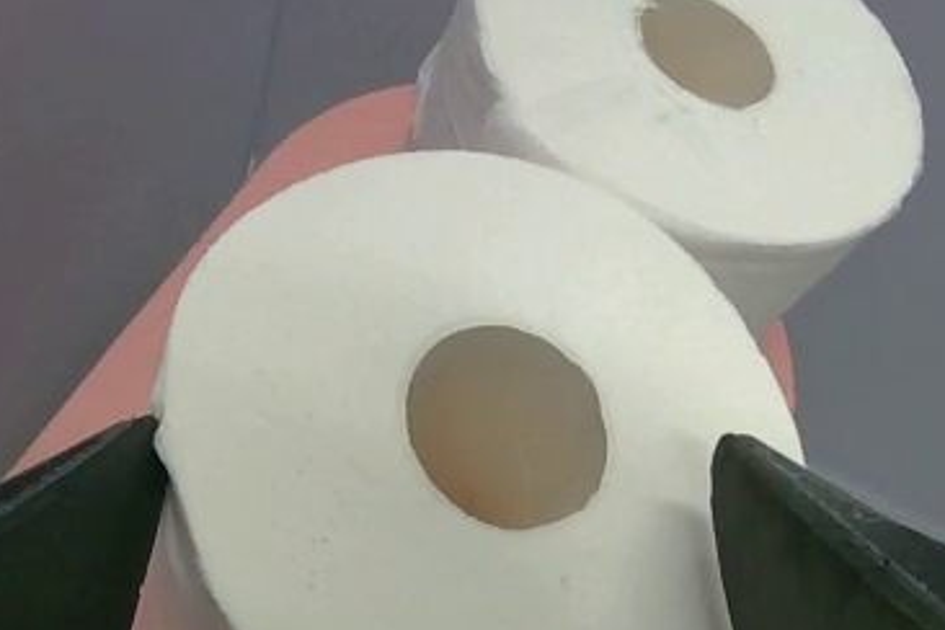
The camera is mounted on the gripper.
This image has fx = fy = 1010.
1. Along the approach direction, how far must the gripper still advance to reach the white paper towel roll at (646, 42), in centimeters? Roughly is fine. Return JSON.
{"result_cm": 11}
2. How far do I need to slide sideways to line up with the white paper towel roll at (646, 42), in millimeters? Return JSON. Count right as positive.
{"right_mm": 43}
